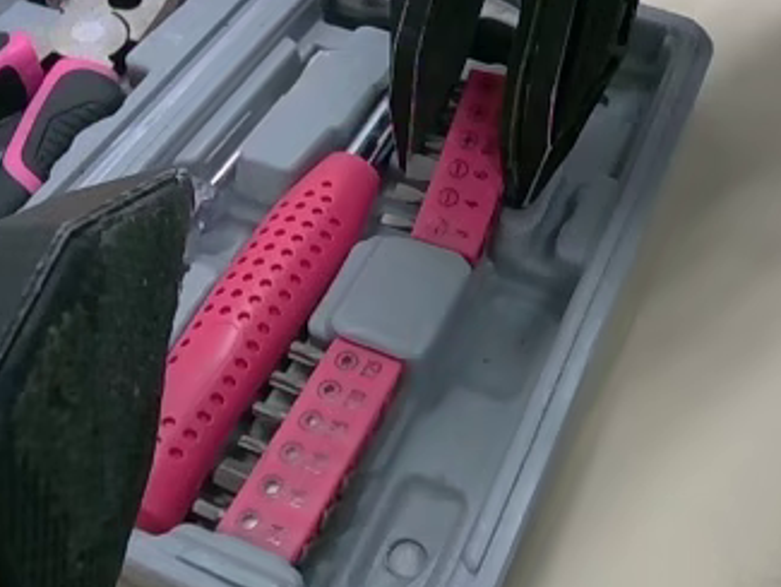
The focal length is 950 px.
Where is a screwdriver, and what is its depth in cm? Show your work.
Pixel: (272, 287)
Edge pixels: (215, 284), (299, 336)
Span in pixels = sqrt((299 - 215)^2 + (336 - 284)^2) = 99 px
Actual span ≈ 2.2 cm
Depth = focal length * actual span / span in pixels = 950 * 2.2 / 99 = 21.1 cm
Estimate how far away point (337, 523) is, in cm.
18.1
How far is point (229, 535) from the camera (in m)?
0.17
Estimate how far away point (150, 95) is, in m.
0.24
